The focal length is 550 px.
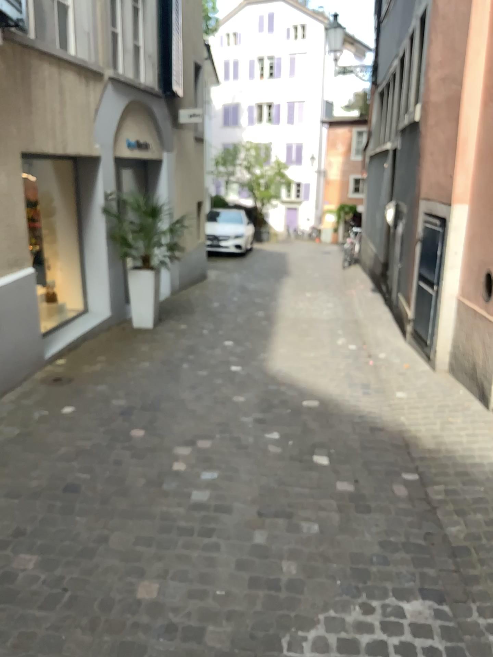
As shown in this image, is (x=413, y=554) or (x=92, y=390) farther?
(x=92, y=390)

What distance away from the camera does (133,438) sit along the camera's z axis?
348 centimetres

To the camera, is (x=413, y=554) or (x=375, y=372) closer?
(x=413, y=554)

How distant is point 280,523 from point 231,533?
252 mm

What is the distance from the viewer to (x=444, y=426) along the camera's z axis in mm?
3768

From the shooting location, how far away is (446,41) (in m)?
4.64

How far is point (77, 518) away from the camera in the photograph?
103 inches

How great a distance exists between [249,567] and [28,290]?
10.2ft

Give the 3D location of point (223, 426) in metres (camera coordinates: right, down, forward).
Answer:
(-0.15, 0.71, 3.74)

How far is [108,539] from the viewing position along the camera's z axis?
2.48 meters

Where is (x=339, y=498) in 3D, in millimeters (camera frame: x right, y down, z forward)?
(491, 928, 2898)

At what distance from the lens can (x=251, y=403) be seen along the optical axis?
4.16 meters

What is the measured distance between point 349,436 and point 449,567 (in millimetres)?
1320

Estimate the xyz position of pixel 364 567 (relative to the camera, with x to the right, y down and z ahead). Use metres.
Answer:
(0.51, 1.05, 2.37)

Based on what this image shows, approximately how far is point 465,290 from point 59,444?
3254 millimetres

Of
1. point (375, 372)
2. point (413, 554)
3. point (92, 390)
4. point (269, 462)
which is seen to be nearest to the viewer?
point (413, 554)

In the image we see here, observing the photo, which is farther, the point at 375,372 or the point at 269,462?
the point at 375,372

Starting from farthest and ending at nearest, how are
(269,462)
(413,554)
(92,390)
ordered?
(92,390) > (269,462) > (413,554)

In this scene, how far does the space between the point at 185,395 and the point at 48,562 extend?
2.02 meters

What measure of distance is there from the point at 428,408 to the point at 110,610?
110 inches

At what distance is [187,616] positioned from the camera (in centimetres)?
206

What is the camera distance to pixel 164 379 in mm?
4562

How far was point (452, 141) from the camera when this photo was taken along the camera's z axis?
4438 mm
